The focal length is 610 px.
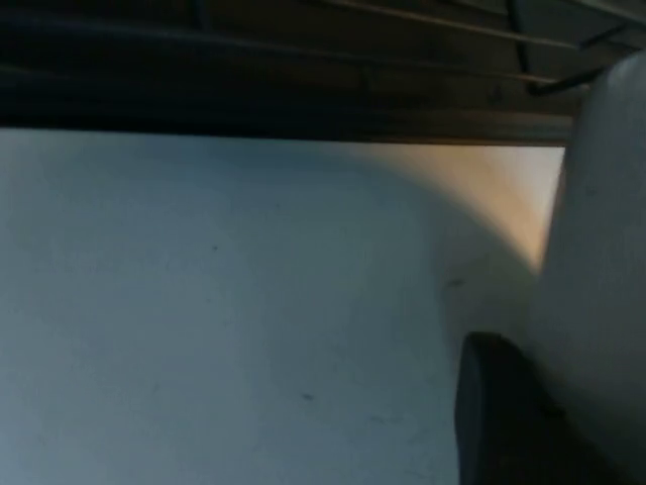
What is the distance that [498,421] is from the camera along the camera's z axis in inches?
3.16

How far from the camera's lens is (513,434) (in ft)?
0.25

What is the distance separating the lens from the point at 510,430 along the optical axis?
0.255 feet
